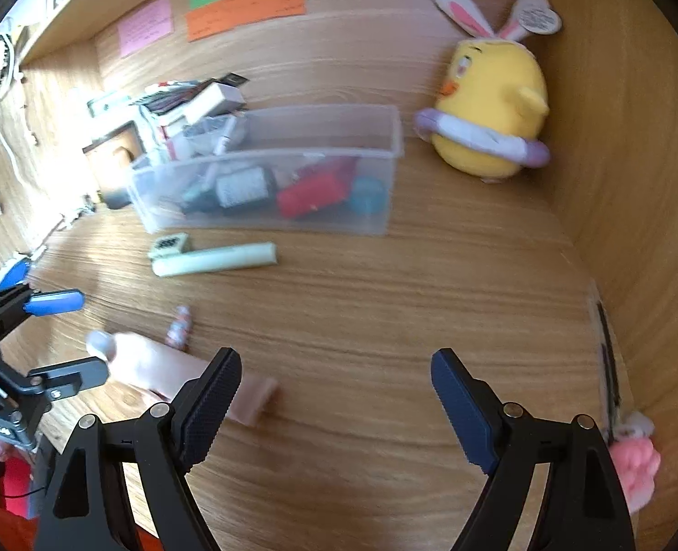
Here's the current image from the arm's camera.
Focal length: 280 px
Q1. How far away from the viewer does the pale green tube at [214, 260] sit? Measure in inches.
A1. 7.8 inches

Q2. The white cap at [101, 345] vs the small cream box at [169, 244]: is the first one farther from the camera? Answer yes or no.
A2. no

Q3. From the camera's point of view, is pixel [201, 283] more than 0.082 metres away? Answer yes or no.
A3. yes

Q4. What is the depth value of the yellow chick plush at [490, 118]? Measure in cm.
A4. 21.1 centimetres

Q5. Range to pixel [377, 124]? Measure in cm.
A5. 28.9 centimetres

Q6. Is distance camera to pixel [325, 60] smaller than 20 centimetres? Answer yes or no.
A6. no

